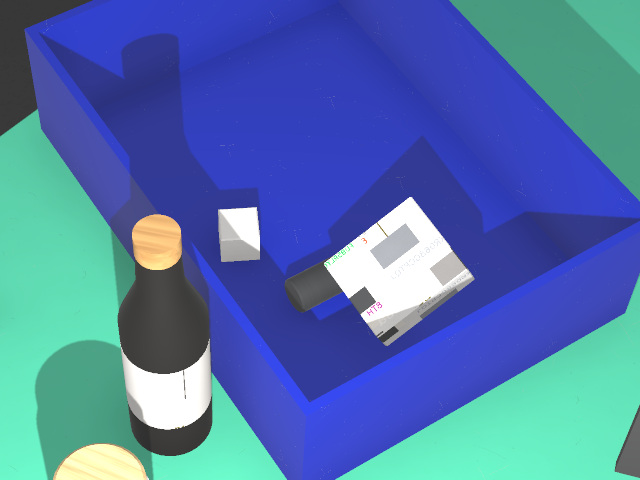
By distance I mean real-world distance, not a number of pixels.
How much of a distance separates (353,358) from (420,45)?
0.932 feet

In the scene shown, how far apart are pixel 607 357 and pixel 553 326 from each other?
6.8cm

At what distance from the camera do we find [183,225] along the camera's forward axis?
4.024 ft

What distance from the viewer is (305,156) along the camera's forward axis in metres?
1.27

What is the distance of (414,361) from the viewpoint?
103.2 centimetres

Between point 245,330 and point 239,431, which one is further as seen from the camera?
point 239,431

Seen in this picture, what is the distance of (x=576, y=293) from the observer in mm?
1110

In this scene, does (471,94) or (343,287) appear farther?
(471,94)

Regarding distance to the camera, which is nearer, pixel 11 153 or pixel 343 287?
pixel 343 287

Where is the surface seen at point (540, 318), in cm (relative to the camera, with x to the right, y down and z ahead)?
(15.8, 5.6, 110.5)

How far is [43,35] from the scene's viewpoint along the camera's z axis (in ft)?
3.91

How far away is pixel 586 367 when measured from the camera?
116.7 cm

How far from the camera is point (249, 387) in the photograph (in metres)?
1.08

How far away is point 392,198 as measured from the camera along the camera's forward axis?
125.0cm

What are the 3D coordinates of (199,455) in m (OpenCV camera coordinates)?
(-0.087, 0.155, 1.111)

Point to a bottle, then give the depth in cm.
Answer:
(165, 345), 99.3 cm

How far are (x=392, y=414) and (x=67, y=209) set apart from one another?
0.33 meters

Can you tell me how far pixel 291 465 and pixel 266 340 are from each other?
0.405ft
